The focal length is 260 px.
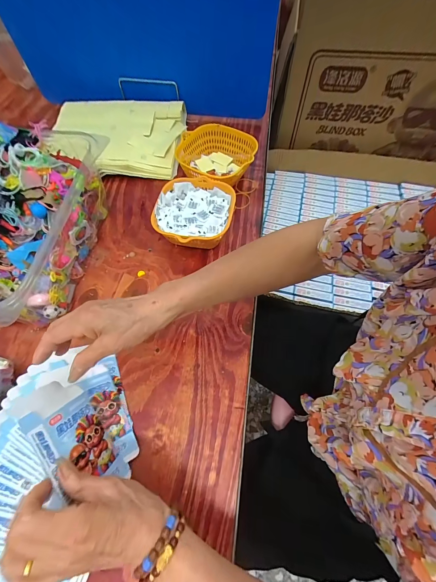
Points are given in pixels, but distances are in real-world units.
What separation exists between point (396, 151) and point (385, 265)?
70.0 cm

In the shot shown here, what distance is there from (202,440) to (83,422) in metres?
0.151

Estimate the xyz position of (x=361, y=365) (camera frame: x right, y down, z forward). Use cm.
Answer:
(16.3, 8.5, 29.2)

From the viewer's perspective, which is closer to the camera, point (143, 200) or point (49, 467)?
point (49, 467)

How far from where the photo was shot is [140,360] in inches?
15.59

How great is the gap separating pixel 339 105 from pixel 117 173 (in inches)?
23.35

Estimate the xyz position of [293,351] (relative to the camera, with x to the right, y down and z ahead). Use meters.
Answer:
(0.182, 0.144, 0.618)

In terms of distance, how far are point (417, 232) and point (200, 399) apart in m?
0.320

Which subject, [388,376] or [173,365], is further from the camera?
[173,365]

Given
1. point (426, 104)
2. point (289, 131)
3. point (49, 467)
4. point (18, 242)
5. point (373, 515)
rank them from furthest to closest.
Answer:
point (289, 131)
point (426, 104)
point (18, 242)
point (373, 515)
point (49, 467)

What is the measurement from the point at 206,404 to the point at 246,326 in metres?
0.130

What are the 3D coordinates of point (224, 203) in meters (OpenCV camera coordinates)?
(0.013, -0.162, 0.478)

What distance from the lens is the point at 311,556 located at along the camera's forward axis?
0.372 metres

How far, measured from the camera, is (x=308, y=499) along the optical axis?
1.358 ft

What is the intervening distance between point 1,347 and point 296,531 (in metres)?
0.539

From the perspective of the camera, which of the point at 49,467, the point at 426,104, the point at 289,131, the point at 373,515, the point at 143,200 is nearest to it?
the point at 49,467

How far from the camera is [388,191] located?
0.755 metres

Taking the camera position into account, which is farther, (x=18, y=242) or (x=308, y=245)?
(x=18, y=242)

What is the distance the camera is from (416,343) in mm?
240

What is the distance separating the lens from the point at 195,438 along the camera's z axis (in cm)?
34.6

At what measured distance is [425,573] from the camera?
16.8cm

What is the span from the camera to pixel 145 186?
0.562m

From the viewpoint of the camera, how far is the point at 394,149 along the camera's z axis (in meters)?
0.736
